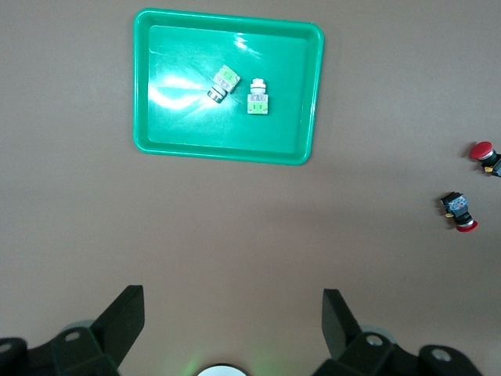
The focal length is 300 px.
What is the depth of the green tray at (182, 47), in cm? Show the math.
Physical size ≈ 33.8 cm
Edges: (134, 79), (317, 94)
Apparent size = √((317 - 134)² + (94 - 79)²) = 184 px
Depth = focal length × physical size / apparent size = 300 × 33.8 / 184 = 55.1 cm
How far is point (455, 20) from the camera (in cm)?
55.5
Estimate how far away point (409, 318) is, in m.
0.69
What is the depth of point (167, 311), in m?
0.68
